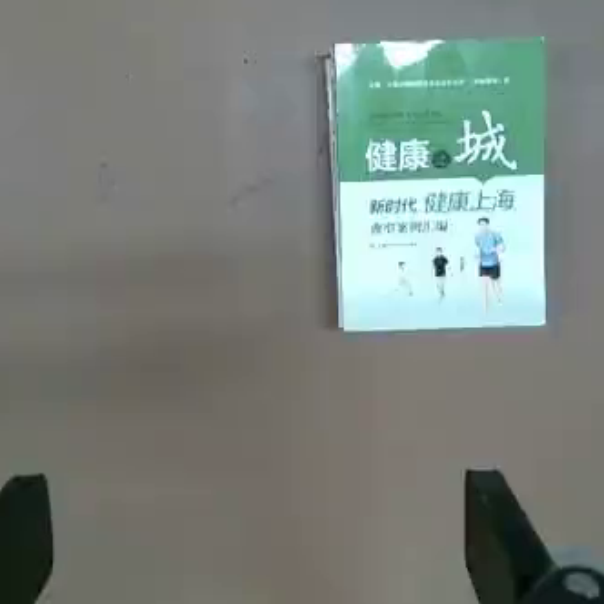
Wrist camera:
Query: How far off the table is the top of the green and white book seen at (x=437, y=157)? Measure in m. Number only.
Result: 0.045
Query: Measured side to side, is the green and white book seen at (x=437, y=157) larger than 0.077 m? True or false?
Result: true
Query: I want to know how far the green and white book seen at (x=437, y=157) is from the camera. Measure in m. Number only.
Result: 0.585
